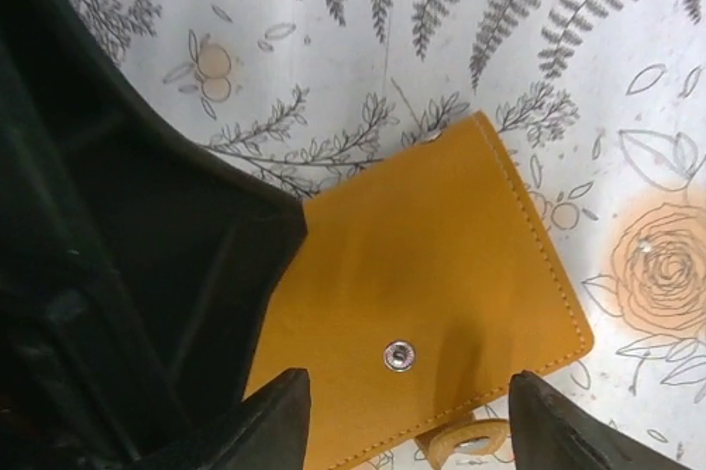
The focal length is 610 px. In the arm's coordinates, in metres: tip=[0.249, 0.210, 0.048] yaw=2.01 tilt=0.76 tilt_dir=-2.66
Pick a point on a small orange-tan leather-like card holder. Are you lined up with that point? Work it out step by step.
Small orange-tan leather-like card holder: pixel (424, 269)
Spot straight below the gripper: (412, 364)
Error right in the image ~ 0.003 m
Error up in the image ~ 0.027 m
Image right, in the arm's axes = (cos(yaw), sin(yaw)) = (cos(2.01), sin(2.01)) = (-0.425, 0.905)
Image up, in the arm's axes = (-sin(yaw), cos(yaw)) = (-0.905, -0.425)
Move = error right * image right + error up * image up = 0.003 * (-0.425, 0.905) + 0.027 * (-0.905, -0.425) = (-0.026, -0.009) m
Goal = tip + move = (0.249, 0.210) + (-0.026, -0.009) = (0.223, 0.201) m
Distance to move = sqrt((-0.026)**2 + (-0.009)**2) = 0.028 m
Lined up (within 0.02 m)? 0.028 >= 0.02, so no
